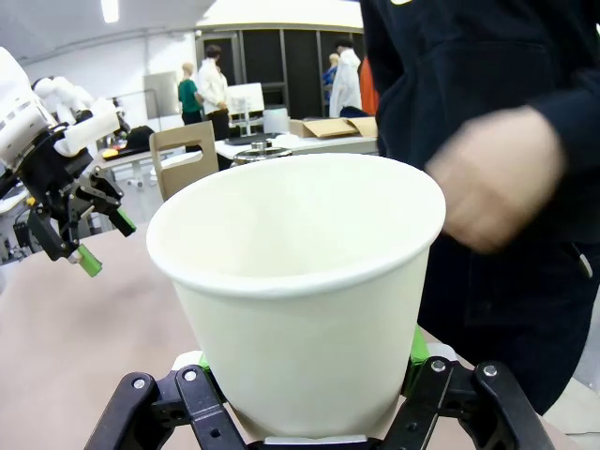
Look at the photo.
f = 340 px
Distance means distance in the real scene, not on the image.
[INFO] Euclidean point column 308, row 51–point column 160, row 319: 7.03 m
[INFO] point column 160, row 319 depth value: 0.41 m
[INFO] nearer the camera, point column 556, row 147 or point column 108, row 47: point column 556, row 147
[INFO] farther from lens, point column 308, row 51 or point column 290, row 418: point column 308, row 51
[INFO] measured depth of point column 569, row 301: 0.28 m
[INFO] measured depth of point column 105, row 390: 0.29 m
[INFO] point column 290, row 418 ↔ point column 569, row 301 distance: 0.35 m
